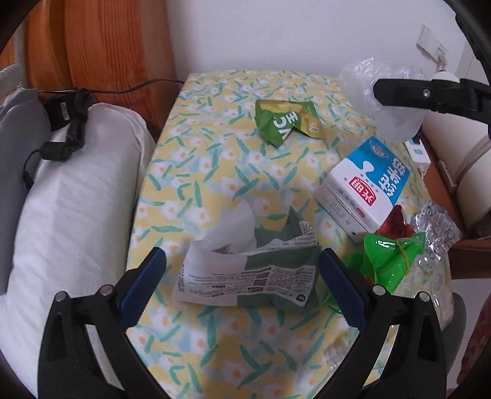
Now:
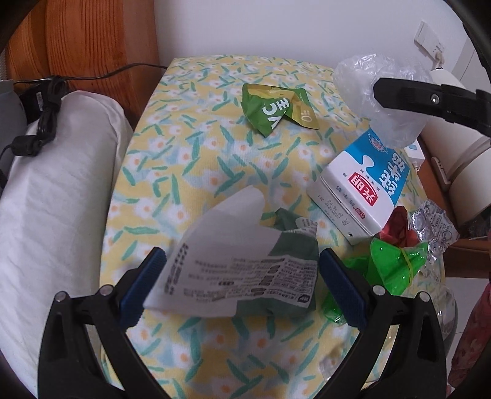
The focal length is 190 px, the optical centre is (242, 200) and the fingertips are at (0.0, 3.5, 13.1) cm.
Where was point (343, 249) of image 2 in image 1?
[347, 247]
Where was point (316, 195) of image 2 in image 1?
[322, 198]
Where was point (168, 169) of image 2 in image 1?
[191, 176]
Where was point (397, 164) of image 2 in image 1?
[397, 168]
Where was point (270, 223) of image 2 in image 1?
[282, 223]
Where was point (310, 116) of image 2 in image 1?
[317, 127]
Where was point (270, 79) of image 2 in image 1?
[280, 93]
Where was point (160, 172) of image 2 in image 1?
[184, 179]
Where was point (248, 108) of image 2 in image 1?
[261, 122]
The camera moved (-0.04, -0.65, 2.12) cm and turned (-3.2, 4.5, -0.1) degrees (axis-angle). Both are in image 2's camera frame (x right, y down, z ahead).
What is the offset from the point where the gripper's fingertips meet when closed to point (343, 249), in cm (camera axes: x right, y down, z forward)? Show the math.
In image 1: (347, 247)
Lens distortion: too large to triangulate
Depth ≈ 13.8 cm
Right of the camera ≈ 8.5 cm
Down from the camera ≈ 4.1 cm
Offset = (right, down, depth) - fingertips = (8.5, 4.1, 13.8) - (0.0, 3.5, 13.1) = (8.5, 0.6, 0.7) cm
Between the fingers? no
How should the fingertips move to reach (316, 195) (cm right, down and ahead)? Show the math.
In image 1: (322, 198)
Lens distortion: too large to triangulate
Depth ≈ 14.6 cm
Right of the camera ≈ 6.0 cm
Down from the camera ≈ -0.4 cm
Offset = (right, down, depth) - fingertips = (6.0, -0.4, 14.6) - (0.0, 3.5, 13.1) = (6.0, -3.9, 1.5) cm
Between the fingers? no
